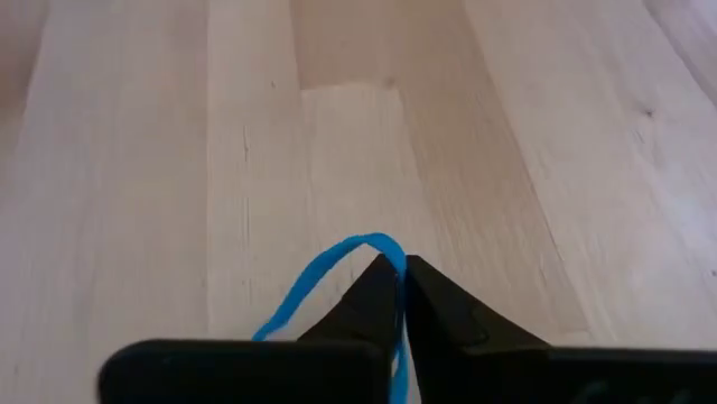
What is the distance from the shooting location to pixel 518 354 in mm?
43

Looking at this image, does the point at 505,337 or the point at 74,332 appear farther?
the point at 74,332

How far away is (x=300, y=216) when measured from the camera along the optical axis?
0.522 feet

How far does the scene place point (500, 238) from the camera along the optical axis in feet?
0.500

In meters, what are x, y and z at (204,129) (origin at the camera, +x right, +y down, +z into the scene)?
(-0.078, -0.037, 0.178)

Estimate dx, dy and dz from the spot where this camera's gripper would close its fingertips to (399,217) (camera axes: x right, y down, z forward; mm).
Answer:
(6, -14, 48)

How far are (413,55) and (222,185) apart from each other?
11.9 cm

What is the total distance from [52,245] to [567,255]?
22.1cm

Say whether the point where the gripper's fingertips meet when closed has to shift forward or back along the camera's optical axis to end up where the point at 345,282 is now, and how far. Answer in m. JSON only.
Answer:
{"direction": "forward", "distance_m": 0.038}

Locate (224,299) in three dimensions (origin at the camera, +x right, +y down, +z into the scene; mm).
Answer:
(-55, 38, 146)

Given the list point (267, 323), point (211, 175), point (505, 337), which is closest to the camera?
point (505, 337)

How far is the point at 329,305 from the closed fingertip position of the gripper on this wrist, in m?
0.046

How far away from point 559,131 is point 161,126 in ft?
0.639

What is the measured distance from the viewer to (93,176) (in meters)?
0.170

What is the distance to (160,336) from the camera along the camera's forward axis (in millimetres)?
141

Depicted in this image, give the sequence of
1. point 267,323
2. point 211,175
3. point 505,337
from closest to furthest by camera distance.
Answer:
1. point 505,337
2. point 267,323
3. point 211,175

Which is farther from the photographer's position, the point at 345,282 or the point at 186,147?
the point at 186,147

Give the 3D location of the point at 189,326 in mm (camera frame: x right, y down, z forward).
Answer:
(-68, 47, 142)

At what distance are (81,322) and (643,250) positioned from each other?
231 millimetres

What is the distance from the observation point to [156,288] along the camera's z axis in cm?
14.8

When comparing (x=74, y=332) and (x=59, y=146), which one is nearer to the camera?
(x=74, y=332)

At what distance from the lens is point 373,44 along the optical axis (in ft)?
0.647

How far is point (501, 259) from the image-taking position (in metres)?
0.149

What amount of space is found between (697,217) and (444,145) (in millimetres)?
111

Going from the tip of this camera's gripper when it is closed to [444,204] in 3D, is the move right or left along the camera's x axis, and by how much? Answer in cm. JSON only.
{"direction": "right", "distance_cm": 2.6}

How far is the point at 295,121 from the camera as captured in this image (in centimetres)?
17.9

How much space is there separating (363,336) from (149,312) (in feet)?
0.401
